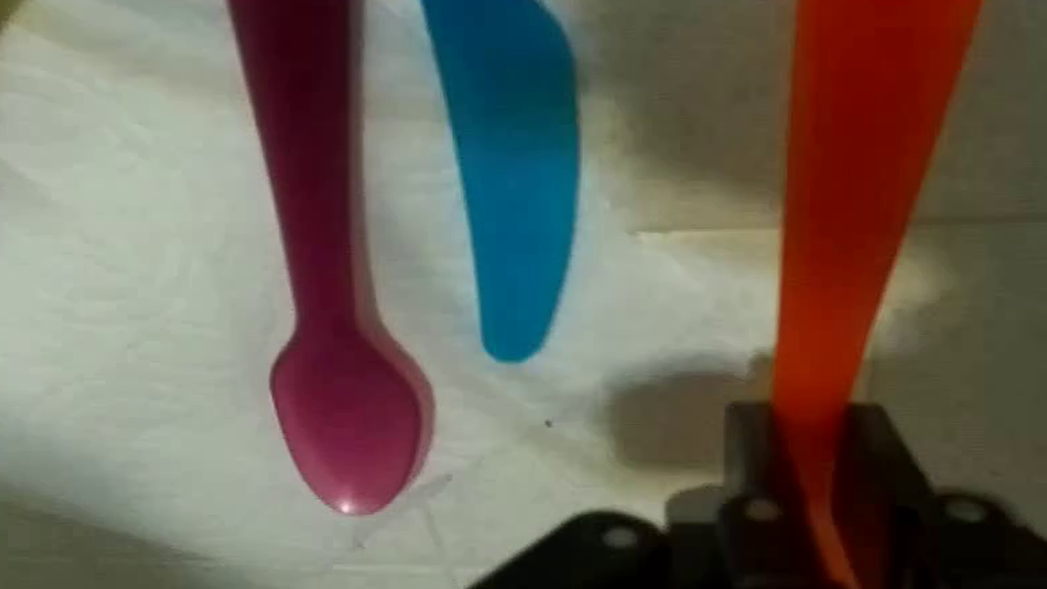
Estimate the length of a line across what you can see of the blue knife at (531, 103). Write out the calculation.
Real size ≈ 2.4 cm
Edges: (447, 120), (577, 94)
Apparent size = √((577 - 447)² + (120 - 94)²) = 133 px
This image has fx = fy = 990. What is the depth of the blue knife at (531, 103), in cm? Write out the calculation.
Depth = focal length × real size / apparent size = 990 × 2.4 / 133 = 17.9 cm
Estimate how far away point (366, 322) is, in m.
0.206
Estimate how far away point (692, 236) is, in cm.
18.4
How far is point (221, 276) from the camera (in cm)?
20.4
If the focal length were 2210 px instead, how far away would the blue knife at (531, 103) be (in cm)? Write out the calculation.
Depth = focal length × real size / apparent size = 2210 × 2.4 / 133 = 39.9 cm
